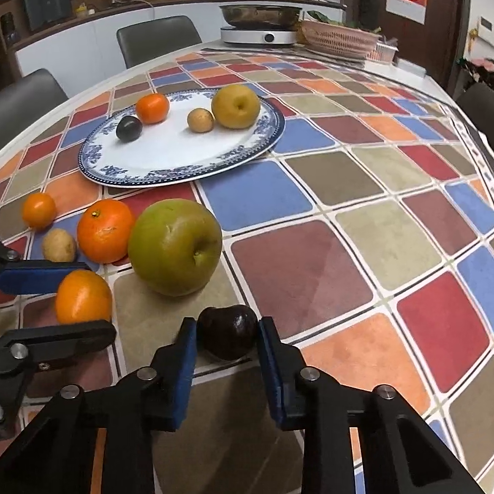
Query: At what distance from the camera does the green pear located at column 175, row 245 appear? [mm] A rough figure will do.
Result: 113 mm
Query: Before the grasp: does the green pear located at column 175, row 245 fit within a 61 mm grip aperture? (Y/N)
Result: Y
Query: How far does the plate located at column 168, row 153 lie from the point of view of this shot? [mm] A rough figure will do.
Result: 225 mm
